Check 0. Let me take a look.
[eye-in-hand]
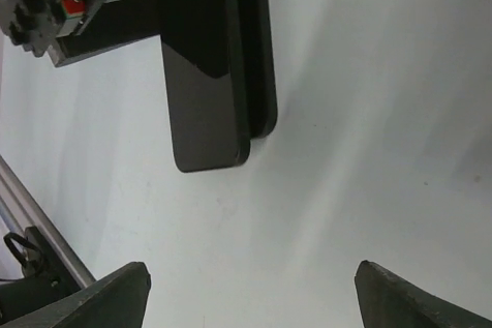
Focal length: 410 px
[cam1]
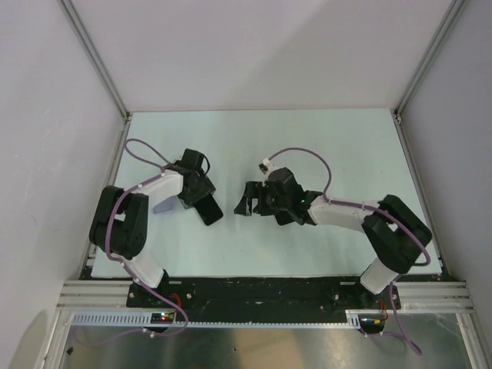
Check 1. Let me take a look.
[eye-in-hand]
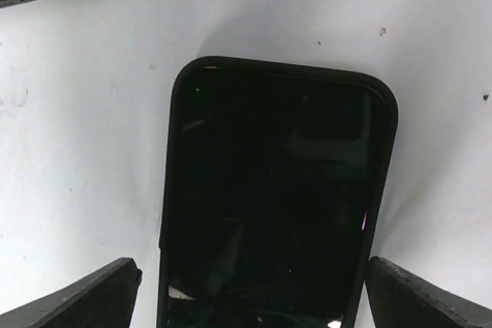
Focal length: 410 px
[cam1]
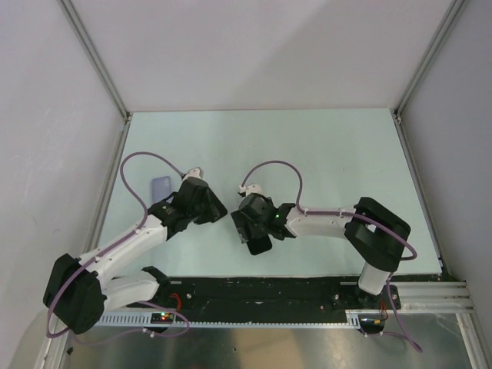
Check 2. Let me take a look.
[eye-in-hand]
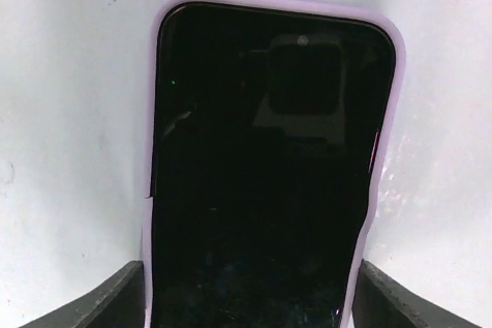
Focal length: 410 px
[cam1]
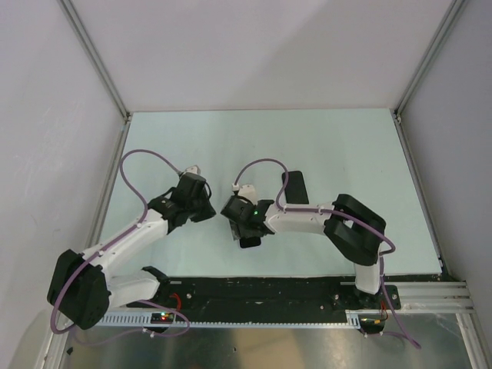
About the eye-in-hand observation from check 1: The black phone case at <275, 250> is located 1.2 centimetres from the end effector's fingertips.
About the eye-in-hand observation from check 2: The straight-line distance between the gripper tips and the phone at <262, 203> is 2.4 centimetres.
